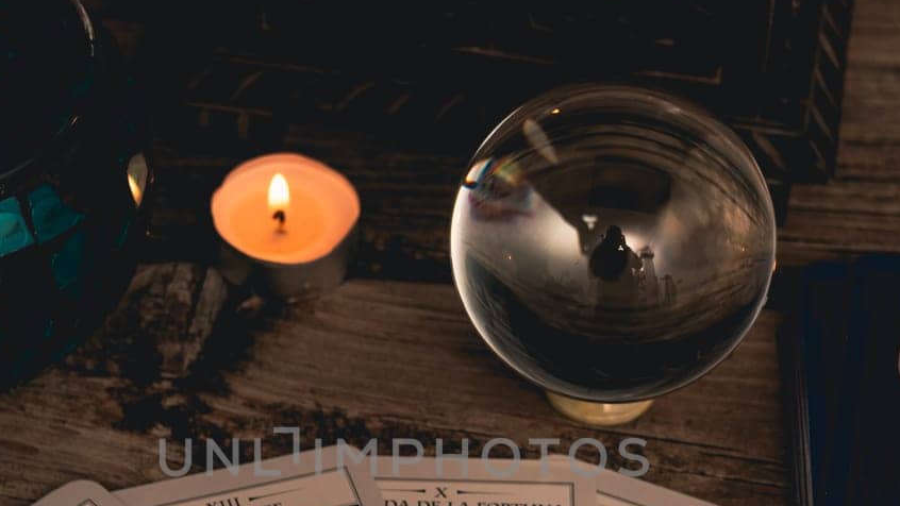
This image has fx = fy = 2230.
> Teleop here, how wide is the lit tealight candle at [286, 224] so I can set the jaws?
3.9 cm
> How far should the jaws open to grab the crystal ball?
7.9 cm
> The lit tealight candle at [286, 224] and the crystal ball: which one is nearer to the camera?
the crystal ball
